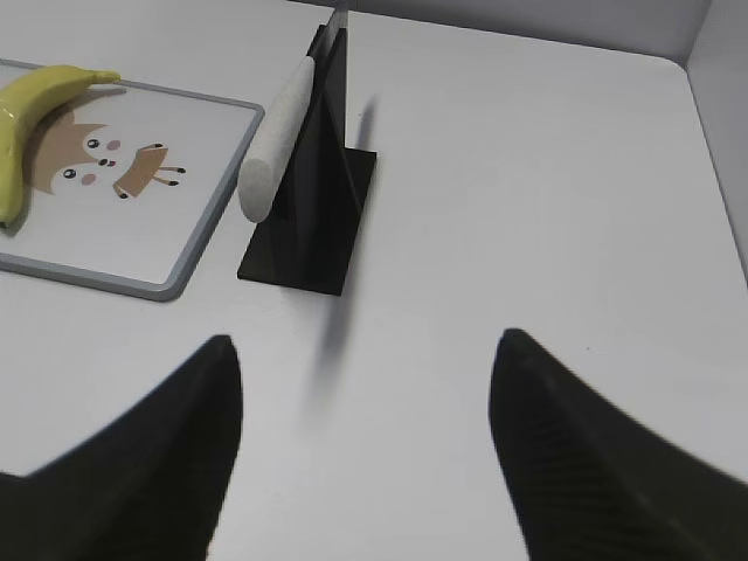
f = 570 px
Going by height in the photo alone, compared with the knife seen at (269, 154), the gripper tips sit lower.
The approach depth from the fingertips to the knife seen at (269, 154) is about 185 millimeters.
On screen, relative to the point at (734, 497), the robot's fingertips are higher.
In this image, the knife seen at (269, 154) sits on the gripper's left.
